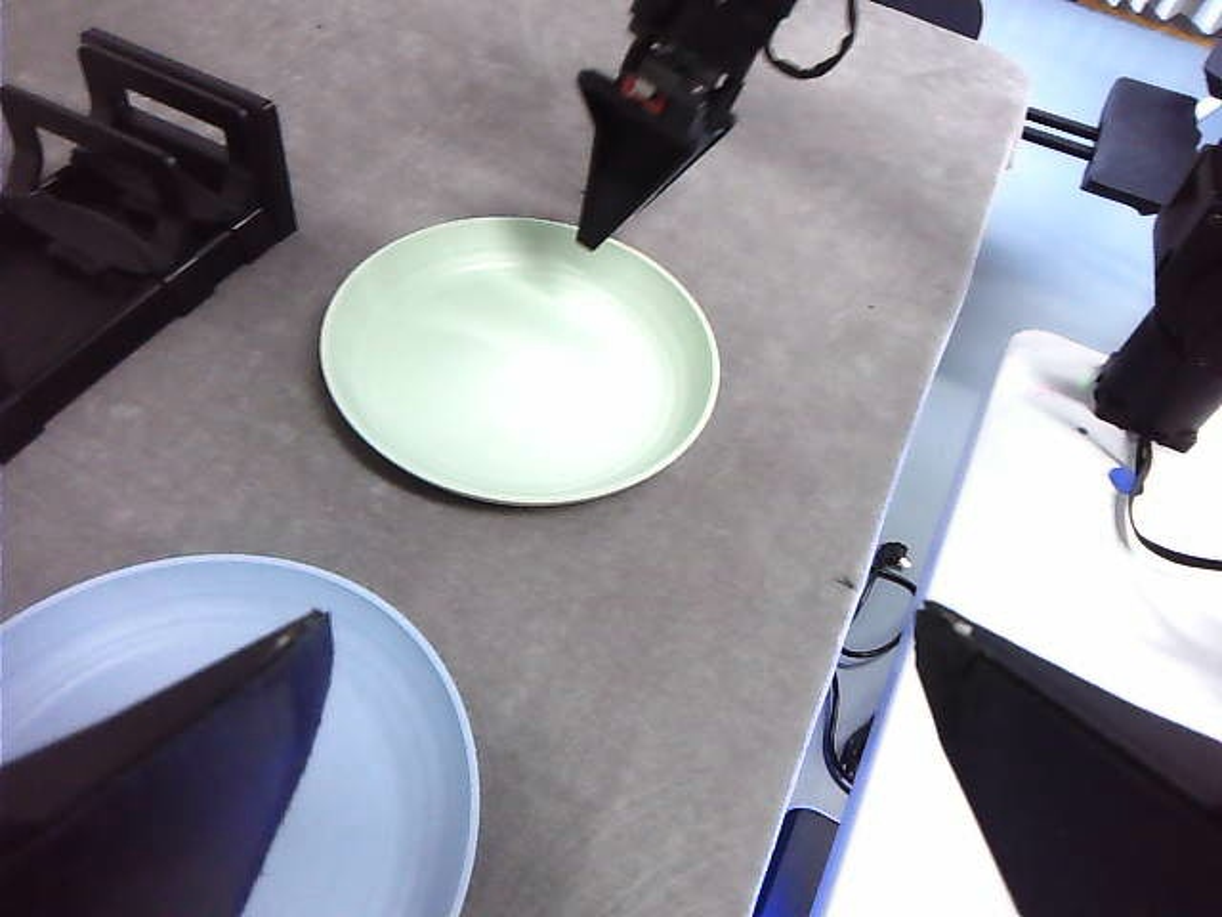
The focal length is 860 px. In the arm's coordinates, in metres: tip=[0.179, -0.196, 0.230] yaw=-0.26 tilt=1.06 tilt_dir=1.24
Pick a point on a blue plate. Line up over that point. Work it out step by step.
Blue plate: pixel (392, 765)
Where the gripper would land: below the picture
Gap right in the picture ≈ -0.064 m
Gap up in the picture ≈ 0.057 m
Picture right, in the arm's axes = (cos(yaw), sin(yaw)) = (cos(-0.26), sin(-0.26)) = (0.966, -0.257)
Picture up, in the arm's axes = (-sin(yaw), cos(yaw)) = (0.257, 0.966)
Move = gap right × picture right + gap up × picture up = -0.064 × (0.966, -0.257) + 0.057 × (0.257, 0.966) = (-0.047, 0.072) m
Goal = tip + move = (0.179, -0.196) + (-0.047, 0.072) = (0.132, -0.124) m
Length of the move = √((-0.047)² + 0.072²) = 0.086 m
Lined up already (within 0.02 m)? 0.086 ≥ 0.02, so no
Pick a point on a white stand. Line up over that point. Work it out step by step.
White stand: pixel (1070, 574)
Where the gripper would land: below the picture
Gap right in the picture ≈ 0.248 m
Gap up in the picture ≈ 0.170 m
Picture right, in the arm's axes = (cos(yaw), sin(yaw)) = (cos(-0.26), sin(-0.26)) = (0.966, -0.257)
Picture up, in the arm's axes = (-sin(yaw), cos(yaw)) = (0.257, 0.966)
Move = gap right × picture right + gap up × picture up = 0.248 × (0.966, -0.257) + 0.170 × (0.257, 0.966) = (0.283, 0.100) m
Goal = tip + move = (0.179, -0.196) + (0.283, 0.100) = (0.462, -0.096) m
Length of the move = √(0.283² + 0.100²) = 0.300 m
Lined up already (within 0.02 m)? 0.300 ≥ 0.02, so no
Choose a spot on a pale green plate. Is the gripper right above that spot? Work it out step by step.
Pale green plate: pixel (516, 363)
Where the gripper would land: below the picture
Gap right in the picture ≈ -0.035 m
Gap up in the picture ≈ 0.271 m
Picture right, in the arm's axes = (cos(yaw), sin(yaw)) = (cos(-0.26), sin(-0.26)) = (0.966, -0.257)
Picture up, in the arm's axes = (-sin(yaw), cos(yaw)) = (0.257, 0.966)
Move = gap right × picture right + gap up × picture up = -0.035 × (0.966, -0.257) + 0.271 × (0.257, 0.966) = (0.036, 0.271) m
Goal = tip + move = (0.179, -0.196) + (0.036, 0.271) = (0.215, 0.075) m
Length of the move = √(0.036² + 0.271²) = 0.273 m
Lined up (within 0.02 m)? 0.273 ≥ 0.02, so no
